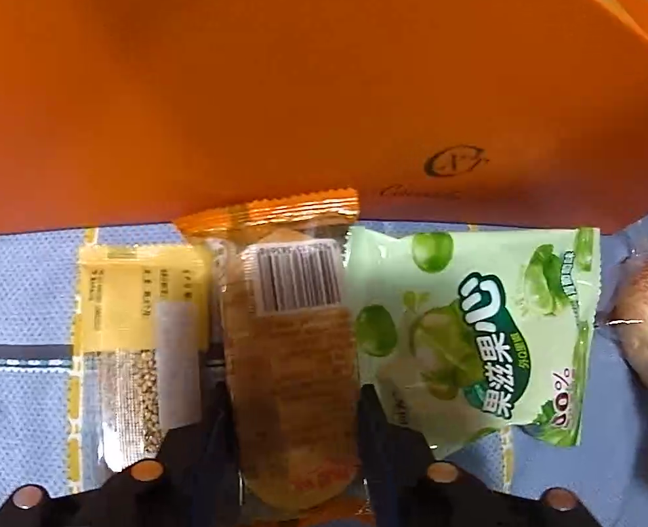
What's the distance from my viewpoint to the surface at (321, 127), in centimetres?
9.6
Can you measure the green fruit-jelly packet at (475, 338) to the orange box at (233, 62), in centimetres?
10.6
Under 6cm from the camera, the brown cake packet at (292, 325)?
no
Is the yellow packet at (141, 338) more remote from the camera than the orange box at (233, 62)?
yes
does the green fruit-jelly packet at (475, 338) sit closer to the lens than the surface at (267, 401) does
no
